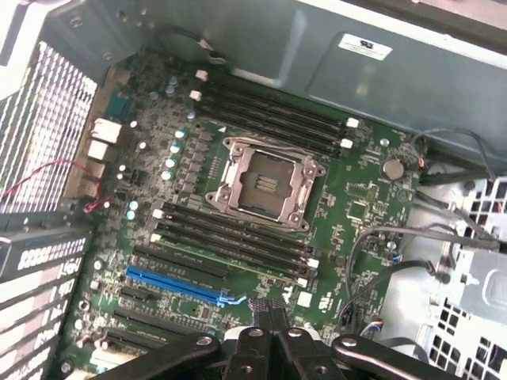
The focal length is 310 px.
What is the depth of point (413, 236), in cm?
28.0
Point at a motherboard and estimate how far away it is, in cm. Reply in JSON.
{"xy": [247, 185], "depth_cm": 29.9}
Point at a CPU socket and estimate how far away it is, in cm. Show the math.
Location: (268, 178)
Opposite edges: (224, 170), (309, 195)
Size in the image = √((309 - 224)² + (195 - 170)²) = 89 px
Real size ≈ 8.4 cm
Depth = focal length · real size / size in the image = 310 · 8.4 / 89 = 29.3 cm
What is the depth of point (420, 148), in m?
0.306
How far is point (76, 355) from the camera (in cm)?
29.2
